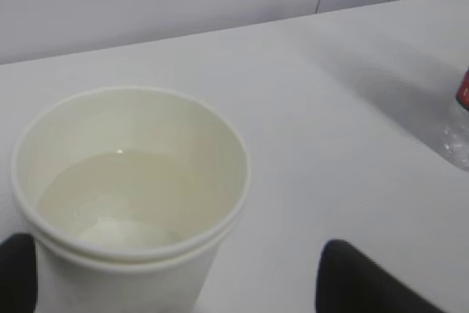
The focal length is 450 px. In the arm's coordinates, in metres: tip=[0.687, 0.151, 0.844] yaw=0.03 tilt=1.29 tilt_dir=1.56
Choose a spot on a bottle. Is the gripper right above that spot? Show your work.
Bottle: pixel (455, 139)
Going straight down, the gripper lands at: (177, 277)
Gap right in the image ≈ 0.212 m
Gap up in the image ≈ 0.185 m
Image right, in the arm's axes = (cos(yaw), sin(yaw)) = (cos(0.03), sin(0.03)) = (1.000, 0.030)
Image up, in the arm's axes = (-sin(yaw), cos(yaw)) = (-0.030, 1.000)
Move = gap right × image right + gap up × image up = 0.212 × (1.000, 0.030) + 0.185 × (-0.030, 1.000) = (0.206, 0.191) m
New position = tip + move = (0.687, 0.151) + (0.206, 0.191) = (0.893, 0.342) m
Distance to move = √(0.206² + 0.191²) = 0.281 m
Lined up (within 0.02 m)? 0.281 ≥ 0.02, so no
